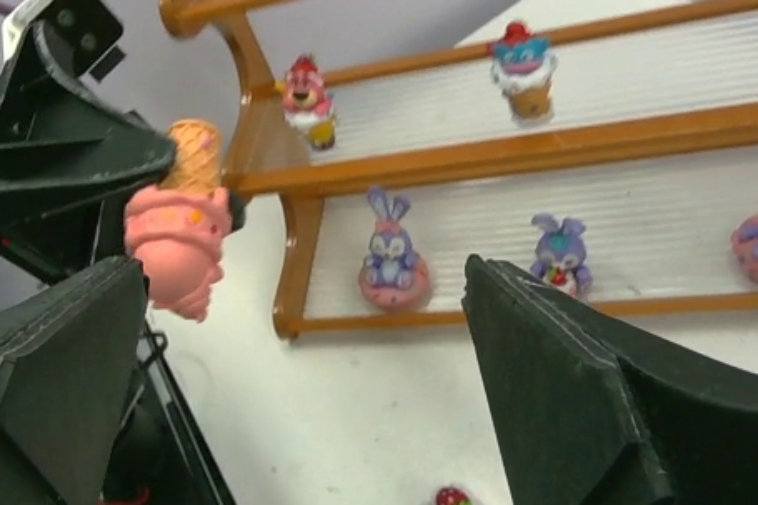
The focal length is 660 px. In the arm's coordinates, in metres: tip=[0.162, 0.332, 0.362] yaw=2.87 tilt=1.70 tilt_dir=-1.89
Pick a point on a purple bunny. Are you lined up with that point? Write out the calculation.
Purple bunny: at (393, 257)
Where the gripper would land if lowered straight down: below the image
Offset right in the image ≈ -0.033 m
Offset up in the image ≈ 0.268 m
Image right, in the arm's axes = (cos(yaw), sin(yaw)) = (cos(2.87), sin(2.87)) = (-0.963, 0.268)
Image up, in the arm's axes = (-sin(yaw), cos(yaw)) = (-0.268, -0.963)
Move = offset right × image right + offset up × image up = -0.033 × (-0.963, 0.268) + 0.268 × (-0.268, -0.963) = (-0.040, -0.267) m
Target = tip + move = (0.162, 0.332) + (-0.040, -0.267) = (0.122, 0.065) m
Length of the move = √((-0.040)² + (-0.267)²) = 0.270 m
Lined up (within 0.02 m)? 0.270 ≥ 0.02, so no
